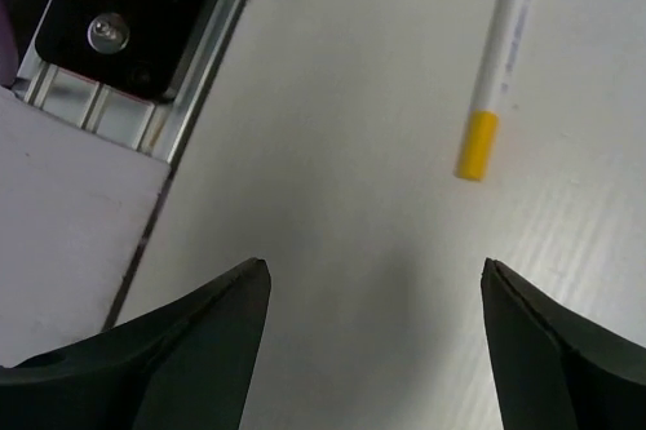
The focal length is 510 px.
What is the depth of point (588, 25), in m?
0.24
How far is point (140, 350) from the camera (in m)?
0.08
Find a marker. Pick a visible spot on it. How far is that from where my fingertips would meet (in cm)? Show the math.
Where the fingertips would meet: at (374, 273), depth ≈ 14.9 cm
Marker: at (512, 14), depth ≈ 23.7 cm
Forward = object depth - fingertip depth = 23.7 - 14.9 = 8.8 cm
Right of the fingertips ≈ 6.1 cm
Down from the fingertips ≈ -11.2 cm
Straight-line distance = sqrt(forward^2 + right^2 + down^2) = sqrt(8.8^2 + 6.1^2 + (-11.2)^2) = 15.5 cm
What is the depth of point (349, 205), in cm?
23.5
